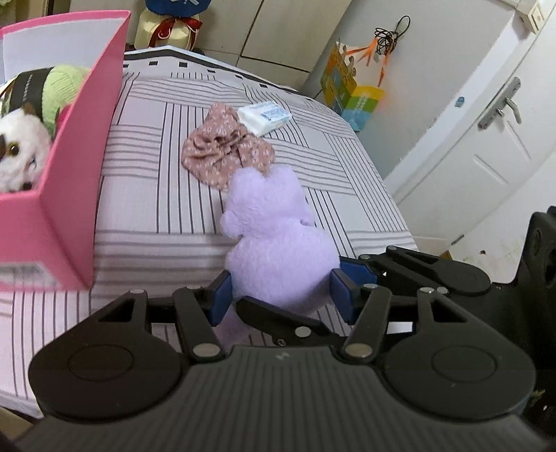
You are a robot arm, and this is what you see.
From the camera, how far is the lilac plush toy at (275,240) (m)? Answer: Around 0.149 m.
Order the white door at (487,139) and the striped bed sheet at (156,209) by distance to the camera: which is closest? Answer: The striped bed sheet, by the look of it.
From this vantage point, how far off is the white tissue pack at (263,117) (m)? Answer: About 0.306 m from the camera.
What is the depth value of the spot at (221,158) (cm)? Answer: Roughly 25.2 cm.
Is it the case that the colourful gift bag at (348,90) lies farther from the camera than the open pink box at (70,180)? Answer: yes
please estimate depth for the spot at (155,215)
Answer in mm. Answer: Roughly 204 mm.
